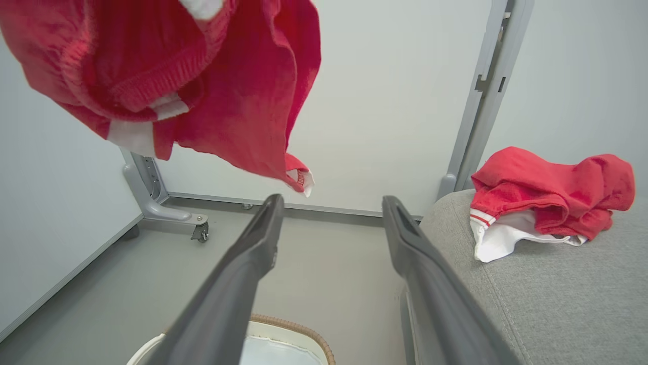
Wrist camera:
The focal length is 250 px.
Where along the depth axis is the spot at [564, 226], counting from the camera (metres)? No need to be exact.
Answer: It's roughly 0.30 m from the lens.
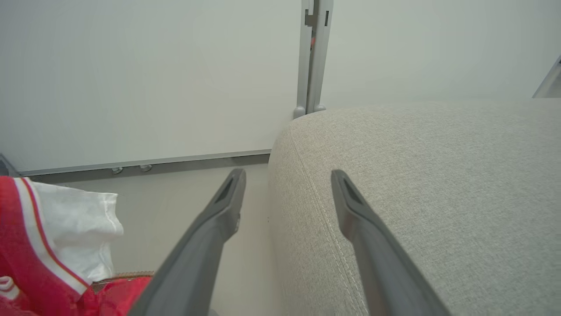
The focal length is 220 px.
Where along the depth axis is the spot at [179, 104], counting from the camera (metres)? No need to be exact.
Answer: It's roughly 0.67 m from the lens.
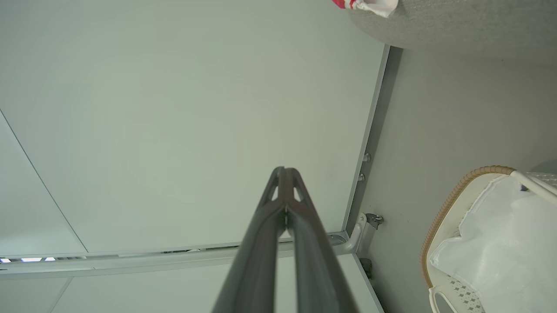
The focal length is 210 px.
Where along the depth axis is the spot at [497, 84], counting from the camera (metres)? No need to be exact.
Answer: It's roughly 0.43 m from the lens.
